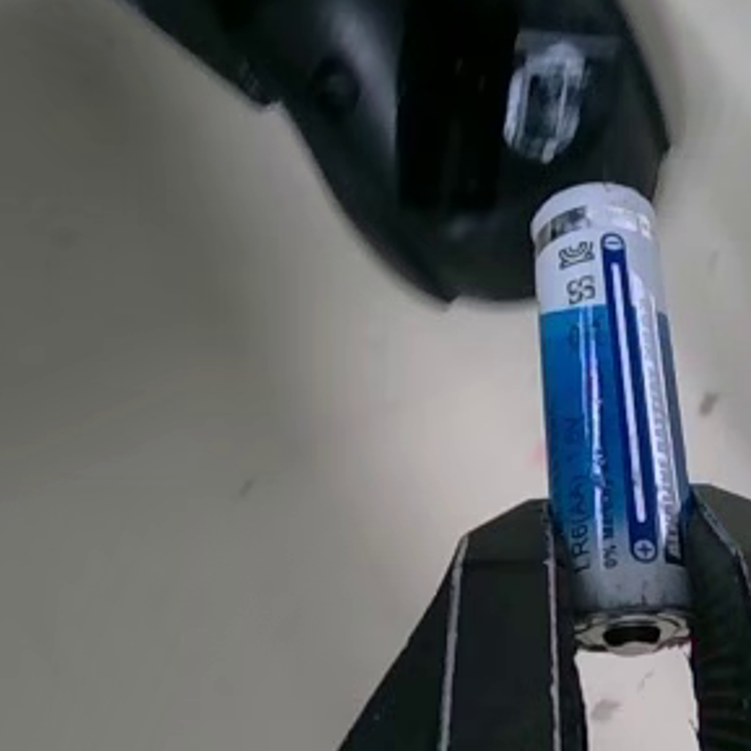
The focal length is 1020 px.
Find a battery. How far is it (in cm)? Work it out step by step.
Location: (601, 393)
Edges: (545, 406), (677, 396)
Span in the image = sqrt((677 - 545)^2 + (406 - 396)^2) = 132 px
Actual span ≈ 1.3 cm
Depth = focal length * actual span / span in the image = 1020 * 1.3 / 132 = 10.0 cm
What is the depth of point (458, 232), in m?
0.17
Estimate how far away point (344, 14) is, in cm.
16.1
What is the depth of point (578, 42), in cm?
16.9
